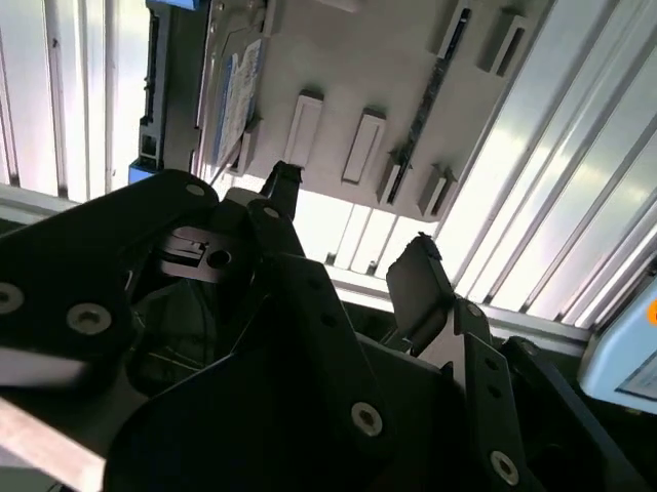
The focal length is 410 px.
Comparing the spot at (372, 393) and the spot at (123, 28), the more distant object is the spot at (123, 28).
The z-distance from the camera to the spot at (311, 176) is 32 cm.
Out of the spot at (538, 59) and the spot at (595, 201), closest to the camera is the spot at (538, 59).
